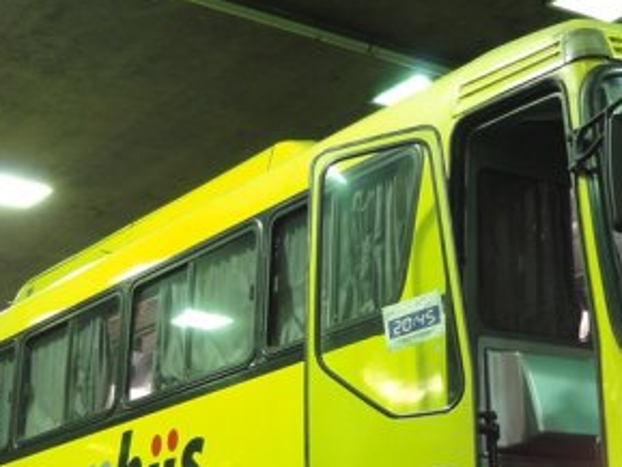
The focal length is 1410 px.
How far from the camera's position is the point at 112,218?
55.8 feet

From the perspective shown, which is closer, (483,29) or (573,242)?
(573,242)

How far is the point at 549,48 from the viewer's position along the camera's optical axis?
247 inches

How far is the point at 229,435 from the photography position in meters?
7.54

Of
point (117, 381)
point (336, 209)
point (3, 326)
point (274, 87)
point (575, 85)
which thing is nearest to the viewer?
point (575, 85)

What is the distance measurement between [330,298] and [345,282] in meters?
0.11

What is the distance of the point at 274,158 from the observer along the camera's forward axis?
8455mm

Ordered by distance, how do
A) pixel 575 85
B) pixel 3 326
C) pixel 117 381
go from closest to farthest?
1. pixel 575 85
2. pixel 117 381
3. pixel 3 326

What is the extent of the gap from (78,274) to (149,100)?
395 cm

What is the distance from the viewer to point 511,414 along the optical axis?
6117mm

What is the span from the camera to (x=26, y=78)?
12947mm

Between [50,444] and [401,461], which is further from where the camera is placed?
[50,444]

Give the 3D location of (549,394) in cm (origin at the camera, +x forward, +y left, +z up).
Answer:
(622, -106, -72)

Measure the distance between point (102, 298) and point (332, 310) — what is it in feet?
9.05

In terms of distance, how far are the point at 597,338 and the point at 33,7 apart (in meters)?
7.13

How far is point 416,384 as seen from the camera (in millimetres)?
6345

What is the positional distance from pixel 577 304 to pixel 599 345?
0.96 m

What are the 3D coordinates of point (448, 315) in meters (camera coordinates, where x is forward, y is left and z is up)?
(6.28, -0.61, -0.36)

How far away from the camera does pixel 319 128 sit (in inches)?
562

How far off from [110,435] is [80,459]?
1.35 feet

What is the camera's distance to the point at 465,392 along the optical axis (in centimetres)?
608

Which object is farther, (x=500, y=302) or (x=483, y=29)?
(x=483, y=29)

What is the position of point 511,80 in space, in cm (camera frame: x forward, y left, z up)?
(644, -91, 69)
